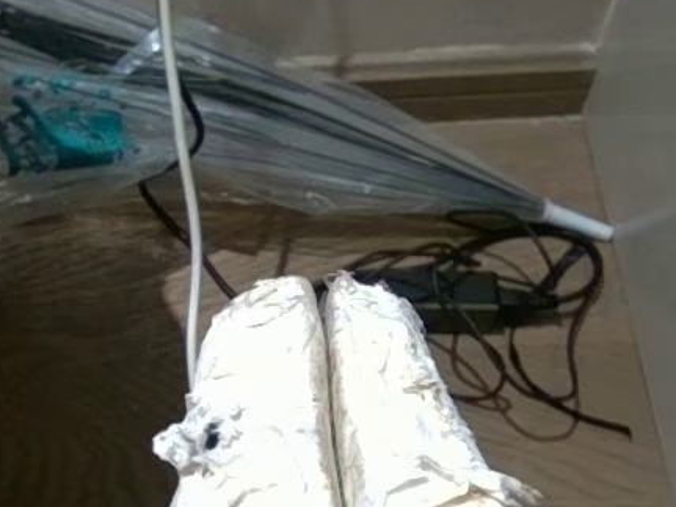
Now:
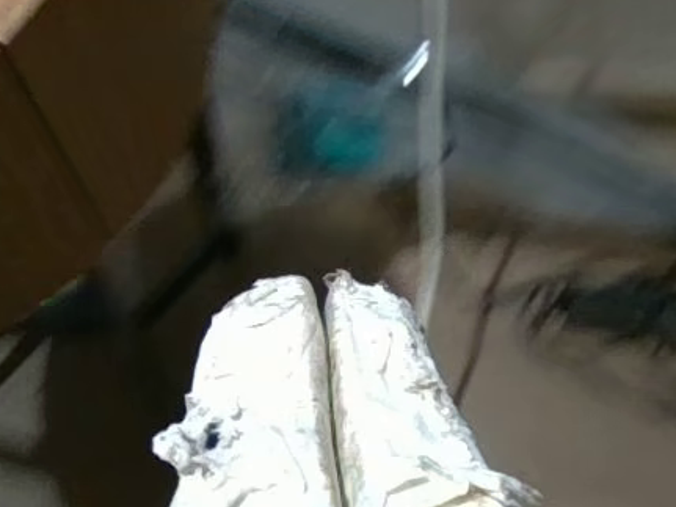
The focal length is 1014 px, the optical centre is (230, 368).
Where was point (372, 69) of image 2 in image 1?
[103, 58]
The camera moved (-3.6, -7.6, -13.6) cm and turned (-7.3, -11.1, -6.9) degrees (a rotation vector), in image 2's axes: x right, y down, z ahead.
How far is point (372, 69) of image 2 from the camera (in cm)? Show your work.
Match in image 1: (103, 58)
Lens distortion: small
Without the rotation = (103, 58) rotated by (7.3, 11.1, 6.9) degrees = (347, -91)
Shift in y = -91 − 69 = -160 px
Pixels from centre = -91 − 368 = -459 px
Depth = (focal length × move down − pixels from centre × move ahead) ÷ shift = (1014 × (-7.6) − (-459) × (-13.6)) ÷ (-160) = (-7706.4 − 6242.4) ÷ (-160) = -13948.8 ÷ (-160) = 87.2 cm
